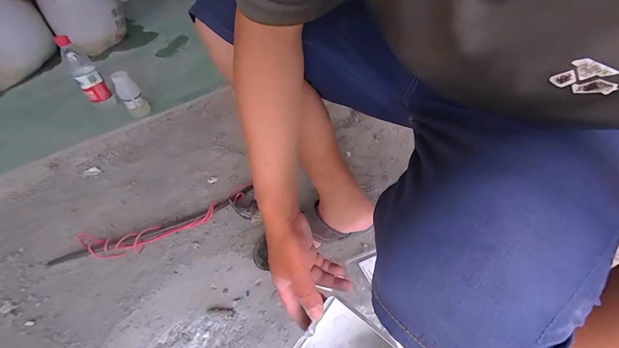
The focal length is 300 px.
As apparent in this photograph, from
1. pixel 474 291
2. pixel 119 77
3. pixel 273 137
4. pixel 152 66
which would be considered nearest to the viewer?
pixel 474 291

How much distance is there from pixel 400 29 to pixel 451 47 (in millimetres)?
63

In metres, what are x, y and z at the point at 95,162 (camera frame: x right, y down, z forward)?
(-0.608, -0.034, 0.852)

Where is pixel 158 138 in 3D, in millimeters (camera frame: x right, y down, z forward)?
(-453, -106, 901)

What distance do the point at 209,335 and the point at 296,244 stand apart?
0.322 meters

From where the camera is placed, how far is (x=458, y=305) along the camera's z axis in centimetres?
17.4

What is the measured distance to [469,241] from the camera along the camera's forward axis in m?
0.180

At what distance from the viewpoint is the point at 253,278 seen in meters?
0.584

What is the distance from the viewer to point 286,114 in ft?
1.197

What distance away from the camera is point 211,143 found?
87.2cm

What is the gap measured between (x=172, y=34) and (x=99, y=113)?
1.832 ft

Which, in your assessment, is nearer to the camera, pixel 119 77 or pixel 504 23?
pixel 504 23

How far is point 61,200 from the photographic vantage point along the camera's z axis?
0.766m

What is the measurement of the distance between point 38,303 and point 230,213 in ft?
1.310

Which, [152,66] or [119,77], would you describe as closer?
[119,77]

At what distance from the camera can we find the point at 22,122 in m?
0.951

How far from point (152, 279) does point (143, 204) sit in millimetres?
221

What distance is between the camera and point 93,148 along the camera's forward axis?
0.846 metres

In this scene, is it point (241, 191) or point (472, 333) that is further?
point (241, 191)

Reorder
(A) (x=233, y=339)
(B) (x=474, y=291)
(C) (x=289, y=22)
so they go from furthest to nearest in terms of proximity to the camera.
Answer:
(A) (x=233, y=339) > (C) (x=289, y=22) > (B) (x=474, y=291)

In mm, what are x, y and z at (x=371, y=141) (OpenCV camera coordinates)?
(171, -89, 828)

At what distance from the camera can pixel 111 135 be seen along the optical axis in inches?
33.80

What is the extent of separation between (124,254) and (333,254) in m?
0.450
